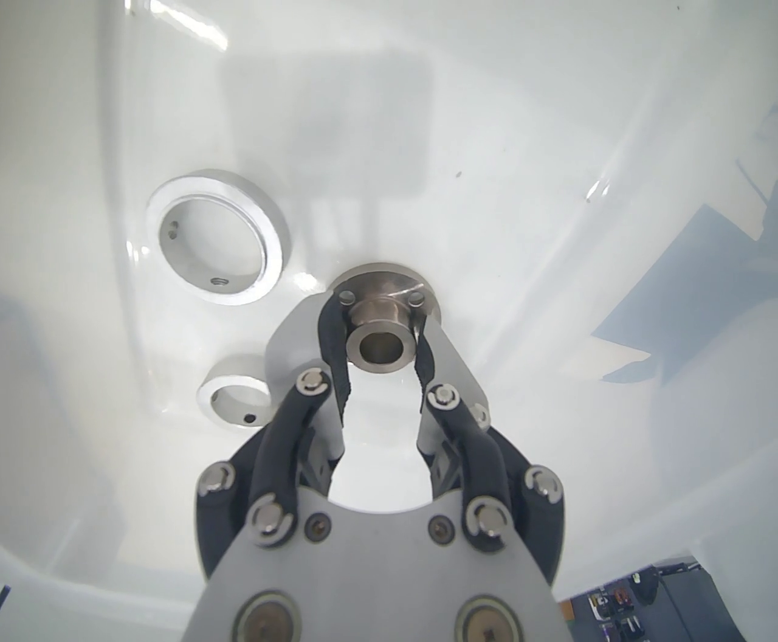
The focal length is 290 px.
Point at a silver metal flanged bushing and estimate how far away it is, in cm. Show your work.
Pixel: (387, 300)
Edge pixels: (376, 263), (402, 367)
Apparent span = sqrt((402 - 376)^2 + (367 - 263)^2) = 107 px
Physical span ≈ 4.8 cm
Depth = focal length * physical span / apparent span = 290 * 4.8 / 107 = 13.0 cm
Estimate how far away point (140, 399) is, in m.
0.173
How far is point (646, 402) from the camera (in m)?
0.191
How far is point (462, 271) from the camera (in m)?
0.129
